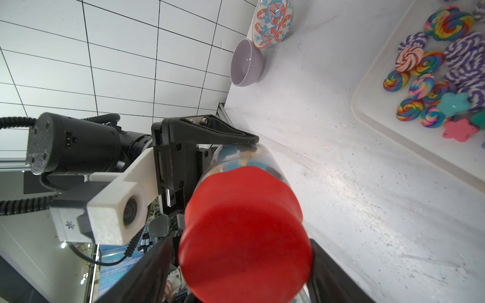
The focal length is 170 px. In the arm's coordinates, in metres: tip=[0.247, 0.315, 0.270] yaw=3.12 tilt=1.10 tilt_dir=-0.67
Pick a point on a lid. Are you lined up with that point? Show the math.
Lid: pixel (243, 236)
Where the gripper would land, going straight down: (236, 248)
Gap right in the image ≈ 0.021 m
Gap up in the image ≈ 0.014 m
Image right, in the arm's axes = (cos(yaw), sin(yaw)) = (cos(3.12), sin(3.12)) = (-1.000, 0.022)
Image up, in the arm's axes = (-sin(yaw), cos(yaw)) = (-0.022, -1.000)
Move = gap right × image right + gap up × image up = 0.021 × (-1.000, 0.022) + 0.014 × (-0.022, -1.000) = (-0.021, -0.014) m
New position = tip + move = (0.247, 0.315) + (-0.021, -0.014) = (0.226, 0.301) m
Distance to move = √((-0.021)² + (-0.014)²) = 0.025 m
Lined up (within 0.02 m)? 0.025 ≥ 0.02, so no
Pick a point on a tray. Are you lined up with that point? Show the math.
Tray: pixel (367, 110)
Where the gripper would land, going straight down: (236, 248)
Gap right in the image ≈ -0.023 m (measured parallel to the ground, though from here the point appears right of the landing spot)
Gap up in the image ≈ 0.128 m
Image right, in the arm's axes = (cos(yaw), sin(yaw)) = (cos(3.12), sin(3.12)) = (-1.000, 0.022)
Image up, in the arm's axes = (-sin(yaw), cos(yaw)) = (-0.022, -1.000)
Move = gap right × image right + gap up × image up = -0.023 × (-1.000, 0.022) + 0.128 × (-0.022, -1.000) = (0.020, -0.129) m
New position = tip + move = (0.247, 0.315) + (0.020, -0.129) = (0.267, 0.186) m
Distance to move = √(0.020² + (-0.129)²) = 0.131 m
Lined up (within 0.02 m)? 0.131 ≥ 0.02, so no
